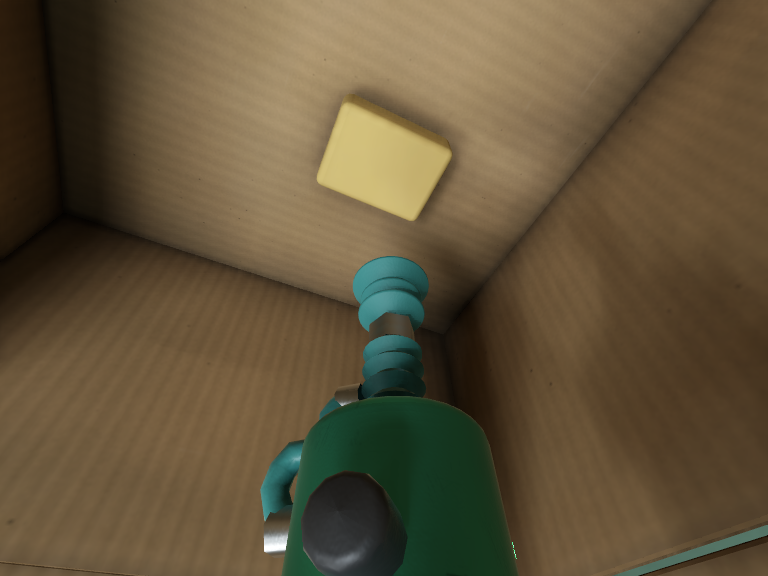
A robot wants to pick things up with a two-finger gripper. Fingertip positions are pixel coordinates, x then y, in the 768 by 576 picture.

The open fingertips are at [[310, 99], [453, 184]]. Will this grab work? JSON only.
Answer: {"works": true}

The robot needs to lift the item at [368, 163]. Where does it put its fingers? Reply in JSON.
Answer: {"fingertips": [[360, 206], [411, 93]]}

